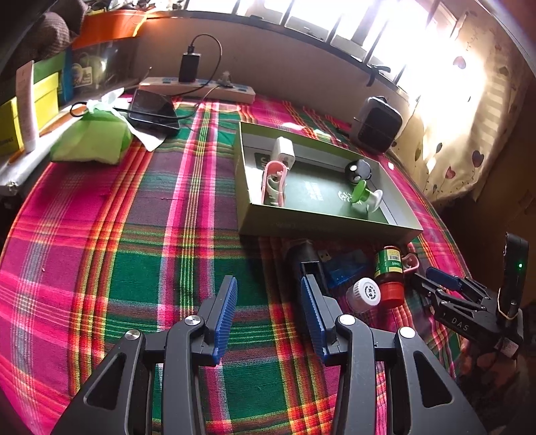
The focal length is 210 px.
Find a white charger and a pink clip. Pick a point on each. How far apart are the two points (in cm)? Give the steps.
White charger: at (283, 150), depth ≈ 21.3 cm
Pink clip: at (276, 168), depth ≈ 20.3 cm
Difference in the image plane ≈ 2.5 cm
Depth difference = 21.3 − 20.3 = 1.0 cm
Total distance = √(difference in the image plane² + depth difference²) = √(2.5² + 1.0²) = 2.7 cm
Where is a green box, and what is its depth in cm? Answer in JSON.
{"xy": [310, 218], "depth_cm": 16.2}
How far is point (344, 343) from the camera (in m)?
0.068
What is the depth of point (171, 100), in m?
0.288
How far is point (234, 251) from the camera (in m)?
0.158
